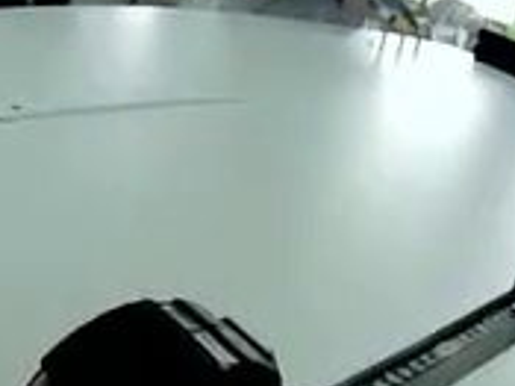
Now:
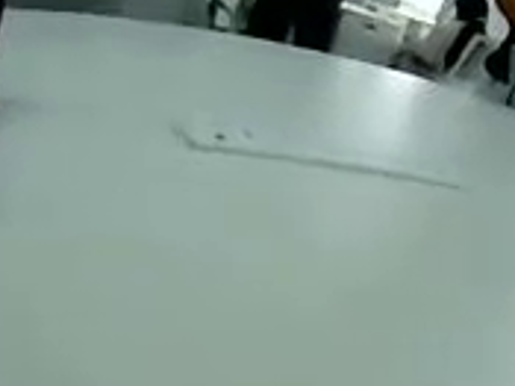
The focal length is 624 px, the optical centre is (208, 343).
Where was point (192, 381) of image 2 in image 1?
[77, 292]
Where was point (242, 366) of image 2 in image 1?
[107, 273]
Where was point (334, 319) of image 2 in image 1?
[160, 224]
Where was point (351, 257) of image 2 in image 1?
[157, 176]
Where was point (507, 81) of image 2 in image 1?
out of view
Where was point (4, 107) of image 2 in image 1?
out of view
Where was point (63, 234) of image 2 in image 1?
out of view
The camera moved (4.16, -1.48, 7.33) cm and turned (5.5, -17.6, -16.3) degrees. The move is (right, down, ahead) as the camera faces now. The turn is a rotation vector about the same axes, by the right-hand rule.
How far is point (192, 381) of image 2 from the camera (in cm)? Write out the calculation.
Same point in image 1: (77, 292)
Lens distortion: small
Without the rotation = (77, 292) rotated by (-5.5, 17.6, 16.3) degrees = (279, 345)
Shift in x = 279 − 192 = 87 px
Pixels from centre = 279 − 208 = 71 px
Depth = (focal length × move right − pixels from centre × move ahead) ÷ shift = (624 × 4.16 − 71 × 7.33) ÷ 87 = (2595.84 − 520.43) ÷ 87 = 2075.41 ÷ 87 = 23.9 cm
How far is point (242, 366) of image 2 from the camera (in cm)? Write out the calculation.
Same point in image 1: (107, 273)
Lens distortion: small
Without the rotation = (107, 273) rotated by (-5.5, 17.6, 16.3) degrees = (313, 335)
Shift in x = 313 − 242 = 71 px
Pixels from centre = 313 − 208 = 105 px
Depth = (focal length × move right − pixels from centre × move ahead) ÷ shift = (624 × 4.16 − 105 × 7.33) ÷ 71 = (2595.84 − 769.65) ÷ 71 = 1826.19 ÷ 71 = 25.7 cm
